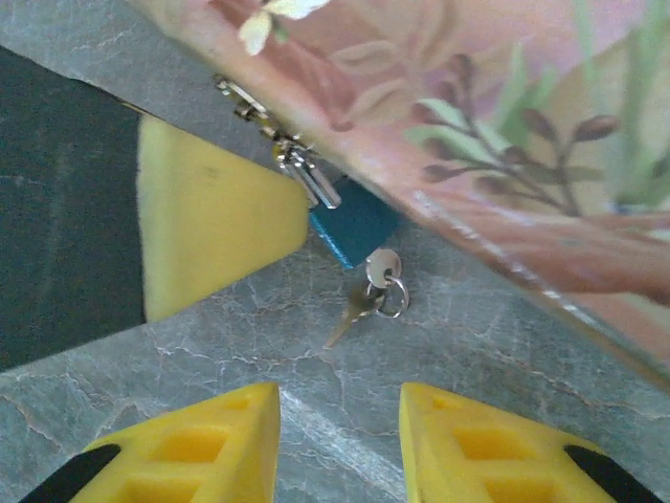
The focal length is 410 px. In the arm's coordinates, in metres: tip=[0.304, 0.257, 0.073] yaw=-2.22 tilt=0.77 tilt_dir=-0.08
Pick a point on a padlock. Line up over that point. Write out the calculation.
Padlock: pixel (351, 225)
Where the gripper would land: (413, 373)
Gap right in the image: about -0.012 m
Gap up in the image: about 0.050 m
Image right, in the arm's axes = (cos(yaw), sin(yaw)) = (cos(-2.22), sin(-2.22)) = (-0.605, -0.797)
Image up, in the arm's axes = (-sin(yaw), cos(yaw)) = (0.797, -0.605)
Move = gap right * image right + gap up * image up = -0.012 * (-0.605, -0.797) + 0.050 * (0.797, -0.605) = (0.047, -0.021) m
Target = tip + move = (0.304, 0.257) + (0.047, -0.021) = (0.351, 0.236) m
Length of the move = sqrt(0.047^2 + (-0.021)^2) = 0.051 m
Lined up before moving (within 0.02 m)? 0.051 >= 0.02, so no
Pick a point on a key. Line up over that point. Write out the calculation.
Key: pixel (361, 291)
Where the gripper would land: (413, 373)
Gap right in the image: about -0.020 m
Gap up in the image: about 0.029 m
Image right, in the arm's axes = (cos(yaw), sin(yaw)) = (cos(-2.22), sin(-2.22)) = (-0.605, -0.797)
Image up, in the arm's axes = (-sin(yaw), cos(yaw)) = (0.797, -0.605)
Move = gap right * image right + gap up * image up = -0.020 * (-0.605, -0.797) + 0.029 * (0.797, -0.605) = (0.035, -0.002) m
Target = tip + move = (0.304, 0.257) + (0.035, -0.002) = (0.339, 0.255) m
Length of the move = sqrt(0.035^2 + (-0.002)^2) = 0.035 m
Lined up before moving (within 0.02 m)? 0.035 >= 0.02, so no
